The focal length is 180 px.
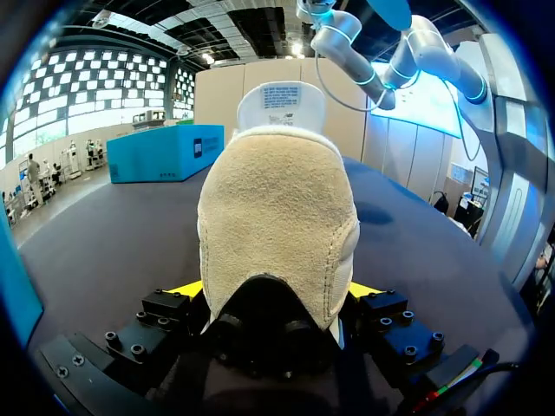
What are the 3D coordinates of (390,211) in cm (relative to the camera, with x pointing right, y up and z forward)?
(21.9, 0.2, 30.2)

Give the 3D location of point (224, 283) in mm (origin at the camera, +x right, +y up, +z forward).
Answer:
(-21, -30, 70)

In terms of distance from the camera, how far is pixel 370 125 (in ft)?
5.855

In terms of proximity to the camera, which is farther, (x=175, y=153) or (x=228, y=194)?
(x=175, y=153)

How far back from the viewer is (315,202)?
6.4 cm

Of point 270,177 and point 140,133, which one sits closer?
point 270,177

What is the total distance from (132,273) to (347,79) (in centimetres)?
243.1

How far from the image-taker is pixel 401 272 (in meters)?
0.156

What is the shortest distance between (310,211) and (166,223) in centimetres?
23.4

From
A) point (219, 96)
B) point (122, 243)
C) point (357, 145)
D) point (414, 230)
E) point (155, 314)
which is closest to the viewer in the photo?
point (155, 314)

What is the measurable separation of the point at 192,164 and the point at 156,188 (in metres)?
0.129

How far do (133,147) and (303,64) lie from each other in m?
2.252

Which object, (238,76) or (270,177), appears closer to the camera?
(270,177)

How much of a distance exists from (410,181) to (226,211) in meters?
2.742

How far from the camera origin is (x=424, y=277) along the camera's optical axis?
143 millimetres

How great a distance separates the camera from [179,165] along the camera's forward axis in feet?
1.272

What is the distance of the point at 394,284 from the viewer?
141 mm

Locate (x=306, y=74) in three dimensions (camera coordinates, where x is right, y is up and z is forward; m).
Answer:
(0.372, 1.679, 1.760)

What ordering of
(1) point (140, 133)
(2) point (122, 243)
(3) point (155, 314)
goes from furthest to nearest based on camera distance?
1. (1) point (140, 133)
2. (2) point (122, 243)
3. (3) point (155, 314)

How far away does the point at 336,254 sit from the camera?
0.067 meters

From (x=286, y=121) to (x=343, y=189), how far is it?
4.18 inches

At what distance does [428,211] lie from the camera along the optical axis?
31.8 centimetres

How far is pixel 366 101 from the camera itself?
5.517 ft
